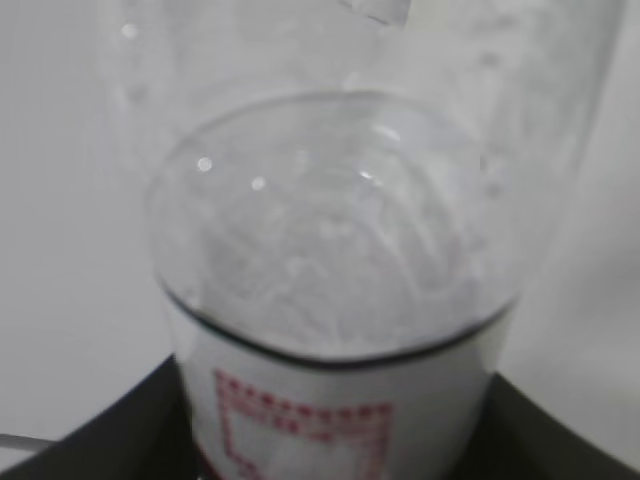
Find the depth of point (104, 441). Report lengths in millimetres. 74 mm
How far does the camera sit from point (621, 288), in millimetres? 194 mm
Checking: how far is point (622, 101) from my camera right now, in millimetres? 222 mm
